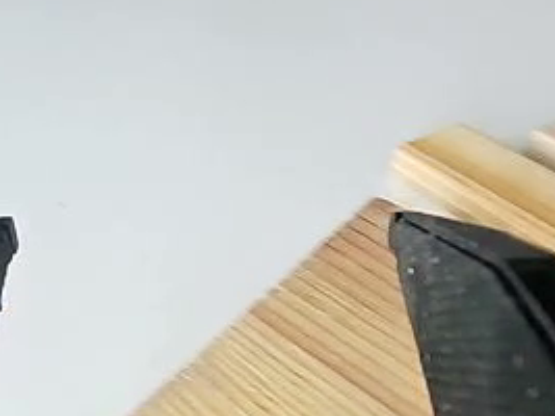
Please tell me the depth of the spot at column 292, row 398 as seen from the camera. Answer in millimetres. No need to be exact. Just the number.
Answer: 193
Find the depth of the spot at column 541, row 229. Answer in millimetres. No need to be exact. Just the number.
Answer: 264
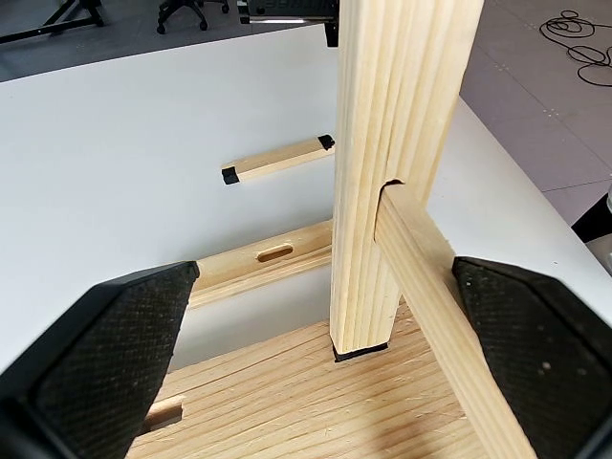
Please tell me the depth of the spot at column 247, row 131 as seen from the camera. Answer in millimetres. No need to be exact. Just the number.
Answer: 358
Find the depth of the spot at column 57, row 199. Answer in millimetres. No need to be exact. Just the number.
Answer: 316
